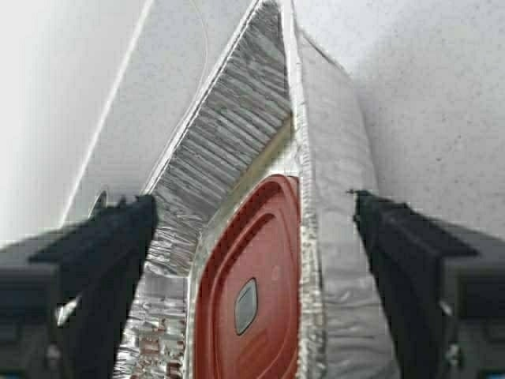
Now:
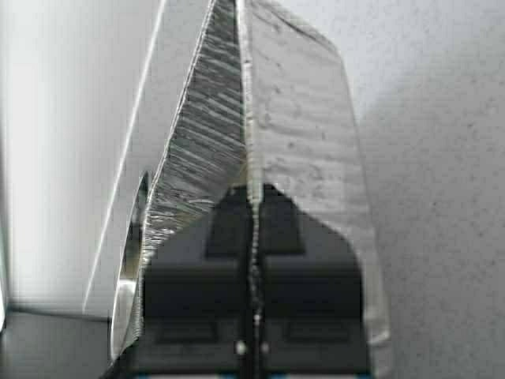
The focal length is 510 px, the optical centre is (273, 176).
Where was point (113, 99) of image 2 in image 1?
[77, 116]
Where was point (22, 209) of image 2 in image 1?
out of view
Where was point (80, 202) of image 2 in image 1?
[29, 220]
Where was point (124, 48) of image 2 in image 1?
[95, 66]
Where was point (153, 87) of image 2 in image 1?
[120, 106]
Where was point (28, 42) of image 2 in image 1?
out of view
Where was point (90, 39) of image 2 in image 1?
[61, 54]
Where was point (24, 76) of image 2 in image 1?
out of view
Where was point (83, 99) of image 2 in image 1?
[46, 114]
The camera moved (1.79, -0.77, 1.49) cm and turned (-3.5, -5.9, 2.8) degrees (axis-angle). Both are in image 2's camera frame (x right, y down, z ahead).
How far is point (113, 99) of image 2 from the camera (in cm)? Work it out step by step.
In image 1: (77, 116)
Lens distortion: small
Corrected for the turn = (77, 116) rotated by (3.5, 5.9, -2.8) degrees = (130, 95)
Shift in x = 130 − 113 = 17 px
Pixels from centre = 130 − 273 = -143 px
Depth = (focal length × move right − pixels from centre × move ahead) ÷ shift = (510 × 1.79 − (-143) × 1.49) ÷ 17 = (912.9 − (-213.07)) ÷ 17 = 1125.97 ÷ 17 = 66.2 cm
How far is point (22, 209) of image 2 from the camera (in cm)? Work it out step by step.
In image 1: out of view, so can't triangulate
Depth ≈ 98.8 cm
